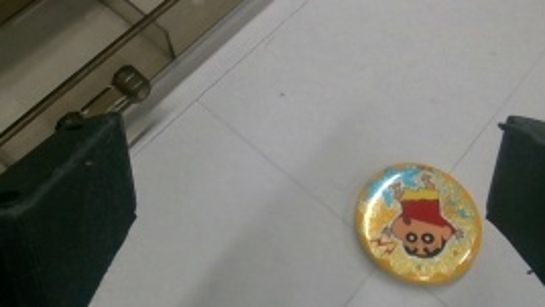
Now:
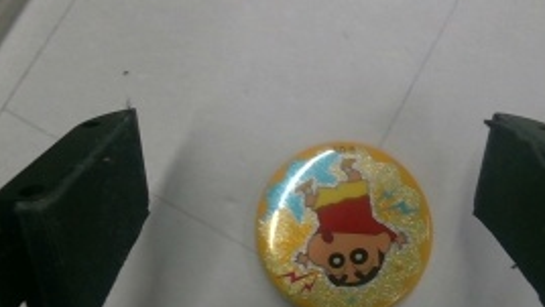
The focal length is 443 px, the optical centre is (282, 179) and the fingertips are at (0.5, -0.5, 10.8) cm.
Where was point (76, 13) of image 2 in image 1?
[257, 53]
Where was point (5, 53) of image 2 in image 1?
[206, 68]
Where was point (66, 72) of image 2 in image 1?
[242, 86]
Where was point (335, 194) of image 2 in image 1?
[416, 194]
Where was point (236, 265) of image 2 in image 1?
[336, 232]
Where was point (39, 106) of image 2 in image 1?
[220, 103]
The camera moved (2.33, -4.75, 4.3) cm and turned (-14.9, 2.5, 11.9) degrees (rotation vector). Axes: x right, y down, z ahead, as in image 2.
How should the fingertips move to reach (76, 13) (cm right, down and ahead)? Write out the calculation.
Same point in image 1: (257, 53)
Lens distortion: small
With the camera's turn undone = (257, 53) rotated by (14.9, -2.5, -11.9) degrees = (192, -73)
Parallax in x = 192 − 76 = 116 px
Pixels from centre = 192 − 282 = -90 px
Depth = (focal length × move right − pixels from centre × move ahead) ÷ parallax = (443 × 2.33 − (-90) × 4.3) ÷ 116 = (1032.19 − (-387)) ÷ 116 = 1419.19 ÷ 116 = 12.2 cm
Right of the camera = (x − centre x) × depth ÷ focal length = (76 − 282) × 12.2 ÷ 443 = -5.7 cm
Down from the camera = (y − centre y) × depth ÷ focal length = (13 − 179) × 12.2 ÷ 443 = -4.6 cm
Offset = (right, down, depth) − fingertips = (-5.7, -4.6, 12.2) − (0.5, -0.5, 10.8) = (-6.2, -4.1, 1.4) cm
Between the fingers? no
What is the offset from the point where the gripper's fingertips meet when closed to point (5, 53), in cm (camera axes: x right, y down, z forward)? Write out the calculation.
Same point in image 1: (206, 68)
Lens distortion: small
With the camera's turn undone = (206, 68) rotated by (14.9, -2.5, -11.9) degrees = (140, -44)
Parallax in x = 140 − 5 = 135 px
Pixels from centre = 140 − 282 = -142 px
Depth = (focal length × move right − pixels from centre × move ahead) ÷ parallax = (443 × 2.33 − (-142) × 4.3) ÷ 135 = (1032.19 − (-610.6)) ÷ 135 = 1642.79 ÷ 135 = 12.2 cm
Right of the camera = (x − centre x) × depth ÷ focal length = (5 − 282) × 12.2 ÷ 443 = -7.6 cm
Down from the camera = (y − centre y) × depth ÷ focal length = (53 − 179) × 12.2 ÷ 443 = -3.5 cm
Offset = (right, down, depth) − fingertips = (-7.6, -3.5, 12.2) − (0.5, -0.5, 10.8) = (-8.1, -3.0, 1.4) cm
Between the fingers? no
